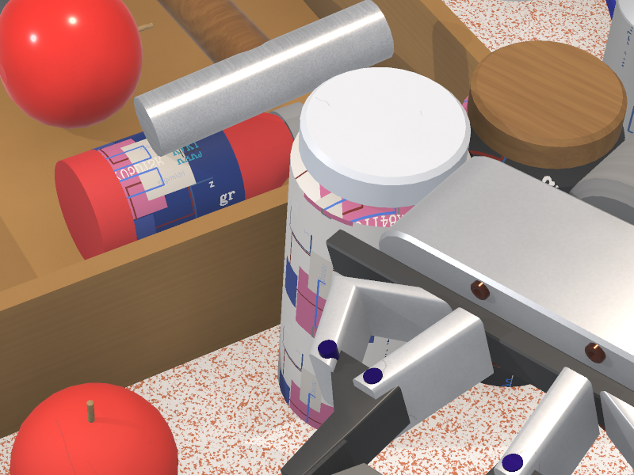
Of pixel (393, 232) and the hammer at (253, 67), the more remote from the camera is the hammer at (253, 67).
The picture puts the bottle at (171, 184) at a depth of 0.71 meters.
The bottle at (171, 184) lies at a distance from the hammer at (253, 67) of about 0.06 meters.
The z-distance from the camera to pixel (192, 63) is 0.83 meters.
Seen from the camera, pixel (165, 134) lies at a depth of 0.69 meters.
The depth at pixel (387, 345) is 0.63 meters.
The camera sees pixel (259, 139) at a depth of 0.73 meters.
